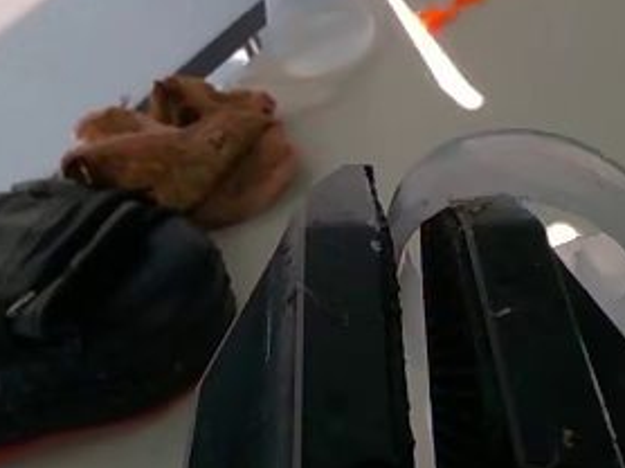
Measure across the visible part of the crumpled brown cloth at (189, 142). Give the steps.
Actual size ≈ 13.9 cm
Edges: (103, 110), (296, 183)
Size in pixels = √((296 - 103)² + (183 - 110)²) = 206 px
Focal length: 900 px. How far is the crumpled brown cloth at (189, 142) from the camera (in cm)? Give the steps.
Depth = focal length · actual size / size in pixels = 900 · 13.9 / 206 = 60.7 cm
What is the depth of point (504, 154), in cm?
8.2
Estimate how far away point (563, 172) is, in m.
0.085
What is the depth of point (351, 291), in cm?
7.4
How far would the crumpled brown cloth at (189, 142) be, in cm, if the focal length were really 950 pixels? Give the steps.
Depth = focal length · actual size / size in pixels = 950 · 13.9 / 206 = 64.1 cm
